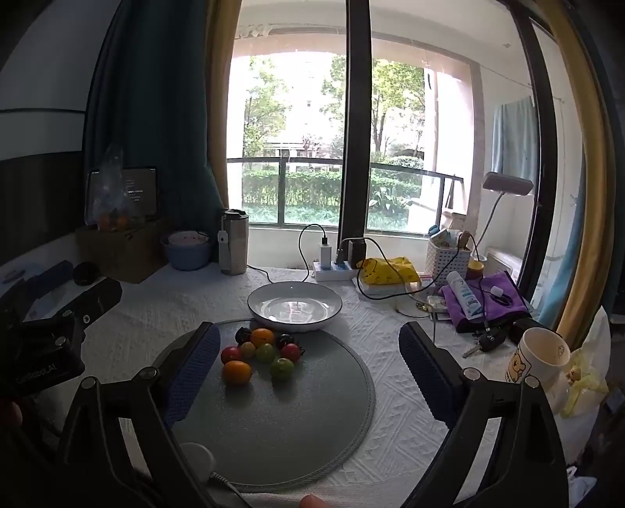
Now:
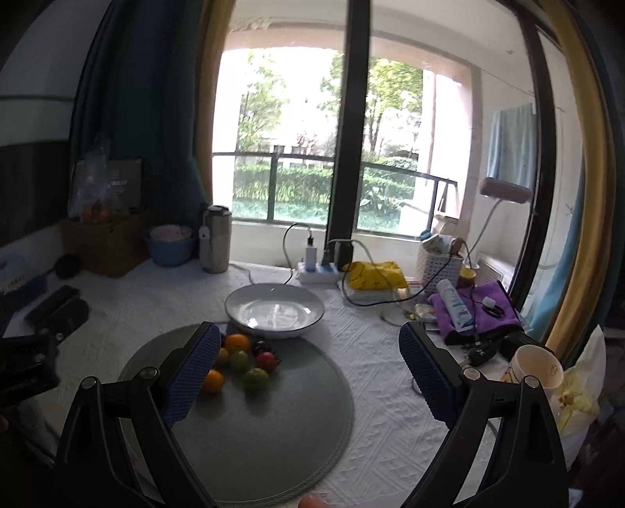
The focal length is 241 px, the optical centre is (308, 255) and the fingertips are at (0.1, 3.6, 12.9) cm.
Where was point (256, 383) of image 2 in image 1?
[281, 373]
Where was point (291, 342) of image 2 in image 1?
[313, 334]
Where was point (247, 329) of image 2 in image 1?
[270, 324]
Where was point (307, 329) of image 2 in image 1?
[327, 322]
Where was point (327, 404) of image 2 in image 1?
[349, 390]
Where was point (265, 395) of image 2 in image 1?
[291, 384]
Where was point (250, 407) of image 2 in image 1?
[277, 395]
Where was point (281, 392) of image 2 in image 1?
[305, 381]
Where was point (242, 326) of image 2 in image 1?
[266, 321]
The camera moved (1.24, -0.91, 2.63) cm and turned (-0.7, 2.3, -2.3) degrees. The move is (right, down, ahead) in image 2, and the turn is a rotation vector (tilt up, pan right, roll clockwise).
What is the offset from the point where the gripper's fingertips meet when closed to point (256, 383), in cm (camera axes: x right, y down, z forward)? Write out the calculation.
Same point in image 1: (281, 373)
Lens distortion: too large to triangulate
Depth by eye ≈ 25.3 cm
Right of the camera ≈ -6.3 cm
Down from the camera ≈ 15.3 cm
From the fingertips = (right, down, depth) − fingertips = (-6.3, 15.3, 25.3) − (0.1, 3.6, 12.9) = (-6.4, 11.7, 12.4) cm
Is that point where the fingertips would close? no
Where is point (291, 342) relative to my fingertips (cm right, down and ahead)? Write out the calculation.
Same point in image 1: (313, 334)
Lens distortion: too large to triangulate
Depth by eye ≈ 36.3 cm
Right of the camera ≈ -2.7 cm
Down from the camera ≈ 13.7 cm
From the fingertips = (right, down, depth) − fingertips = (-2.7, 13.7, 36.3) − (0.1, 3.6, 12.9) = (-2.8, 10.1, 23.4) cm
Is that point where the fingertips would close? no
